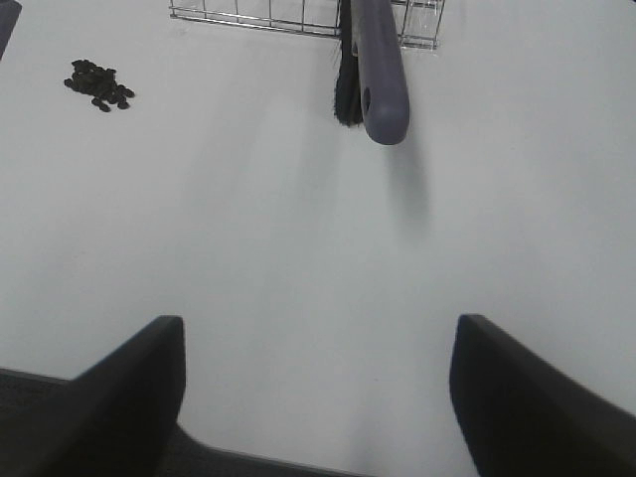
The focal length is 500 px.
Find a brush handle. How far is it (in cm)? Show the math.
Position in the image: (376, 49)
Opposite edges: (360, 74), (402, 67)
Size in the image = sqrt((402 - 360)^2 + (74 - 67)^2) = 43 px
Actual size ≈ 2.7 cm
Distance = focal length * actual size / size in the image = 500 * 2.7 / 43 = 31.4 cm
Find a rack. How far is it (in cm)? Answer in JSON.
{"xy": [299, 17], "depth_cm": 57.3}
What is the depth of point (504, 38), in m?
0.564
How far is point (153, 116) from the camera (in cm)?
47.5
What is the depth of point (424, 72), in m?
0.529
